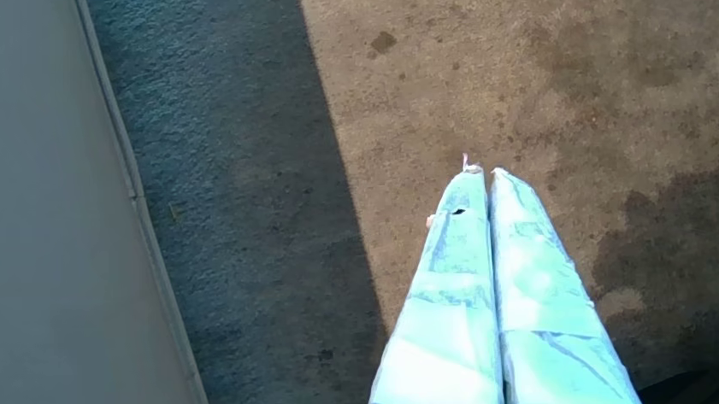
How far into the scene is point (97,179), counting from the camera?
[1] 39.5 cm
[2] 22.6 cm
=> 1
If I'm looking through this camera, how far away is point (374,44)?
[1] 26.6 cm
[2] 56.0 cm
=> 2
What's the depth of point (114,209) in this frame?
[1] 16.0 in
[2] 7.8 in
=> 1
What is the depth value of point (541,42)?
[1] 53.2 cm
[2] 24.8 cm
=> 1
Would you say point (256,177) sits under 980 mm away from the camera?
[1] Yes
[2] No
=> 1
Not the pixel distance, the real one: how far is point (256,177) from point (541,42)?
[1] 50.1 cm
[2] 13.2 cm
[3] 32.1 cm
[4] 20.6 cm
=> 3
